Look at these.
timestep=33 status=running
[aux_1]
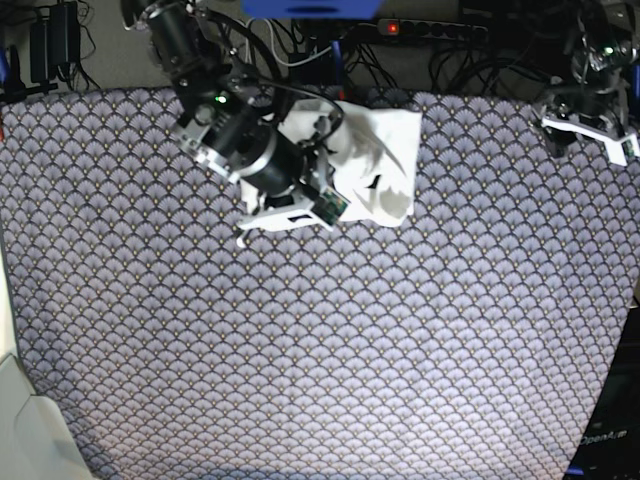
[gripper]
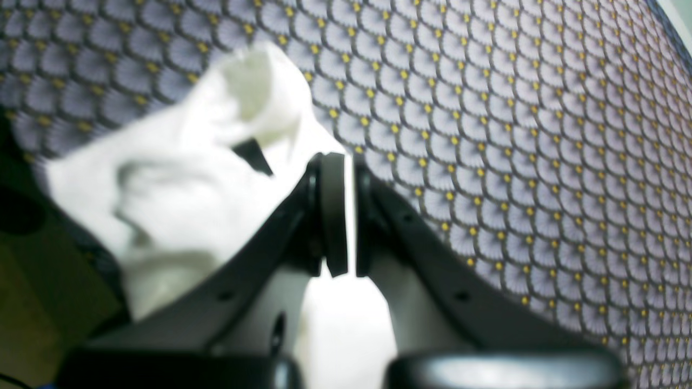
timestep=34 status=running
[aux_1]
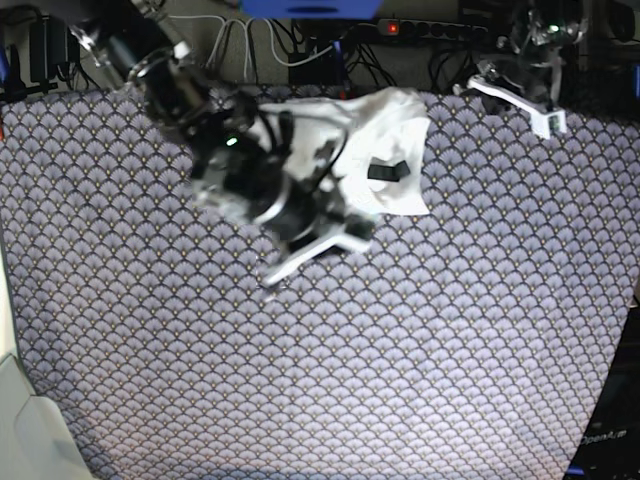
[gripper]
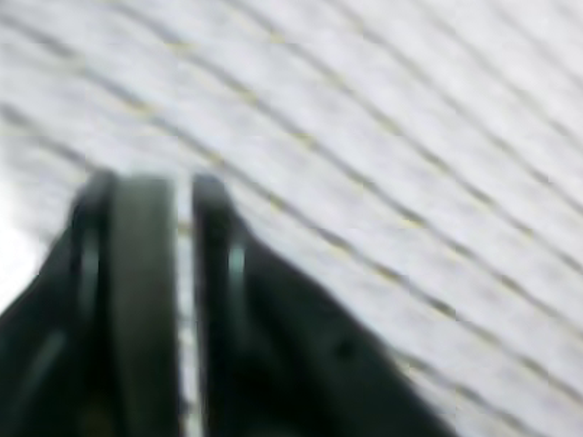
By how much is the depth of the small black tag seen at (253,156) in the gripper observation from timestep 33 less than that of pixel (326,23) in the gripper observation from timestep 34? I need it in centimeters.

8.6 cm

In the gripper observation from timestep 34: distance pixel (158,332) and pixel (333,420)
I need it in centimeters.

approx. 2.9 cm

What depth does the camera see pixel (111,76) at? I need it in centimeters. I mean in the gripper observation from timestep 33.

approx. 20.6 cm

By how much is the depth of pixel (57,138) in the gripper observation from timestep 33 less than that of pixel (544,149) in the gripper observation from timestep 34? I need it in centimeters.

17.0 cm

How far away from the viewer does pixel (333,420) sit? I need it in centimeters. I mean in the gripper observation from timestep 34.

approx. 7.4 cm

